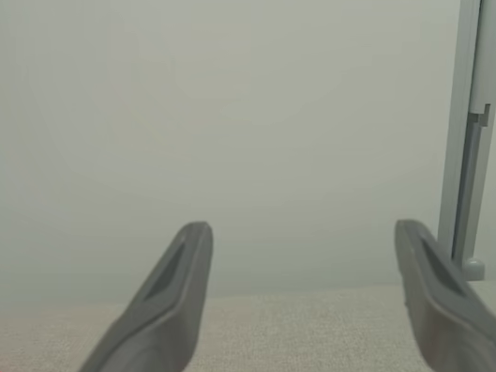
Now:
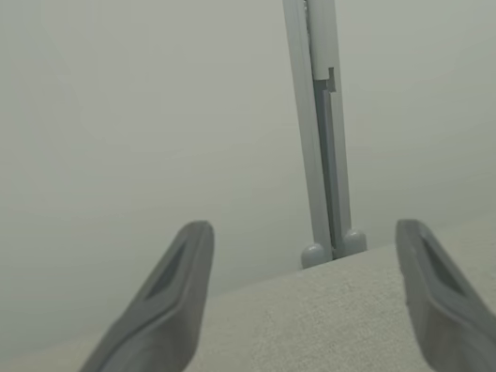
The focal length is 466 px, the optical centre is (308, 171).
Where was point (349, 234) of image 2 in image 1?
[469, 262]
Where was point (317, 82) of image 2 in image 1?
[471, 115]
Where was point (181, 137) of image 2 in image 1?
[340, 142]
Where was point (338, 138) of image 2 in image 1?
[478, 170]
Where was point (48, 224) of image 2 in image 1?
[219, 193]
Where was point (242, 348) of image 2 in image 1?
[392, 333]
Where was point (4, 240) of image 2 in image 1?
[184, 199]
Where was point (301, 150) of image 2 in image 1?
[442, 174]
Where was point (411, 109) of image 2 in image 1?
out of view
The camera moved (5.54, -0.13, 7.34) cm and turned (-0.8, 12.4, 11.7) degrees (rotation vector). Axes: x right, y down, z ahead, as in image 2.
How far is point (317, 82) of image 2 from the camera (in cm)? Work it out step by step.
Match in image 1: (471, 115)
Lens distortion: small
Corrected for the turn = (471, 115) rotated by (0.8, -12.4, -11.7) degrees = (351, 91)
Shift in x = 351 - 317 = 34 px
Pixels from centre = 351 - 308 = 43 px
Depth = (focal length * move right - pixels from centre * move ahead) / shift = (466 * 5.54 - 43 * 7.34) / 34 = (2581.64 - 315.62) / 34 = 2266.02 / 34 = 66.6 cm
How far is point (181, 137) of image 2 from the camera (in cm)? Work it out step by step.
Match in image 1: (340, 142)
Lens distortion: small
Corrected for the turn = (340, 142) rotated by (0.8, -12.4, -11.7) degrees = (232, 140)
Shift in x = 232 - 181 = 51 px
Pixels from centre = 232 - 308 = -76 px
Depth = (focal length * move right - pixels from centre * move ahead) / shift = (466 * 5.54 - (-76) * 7.34) / 51 = (2581.64 - (-557.84)) / 51 = 3139.48 / 51 = 61.6 cm
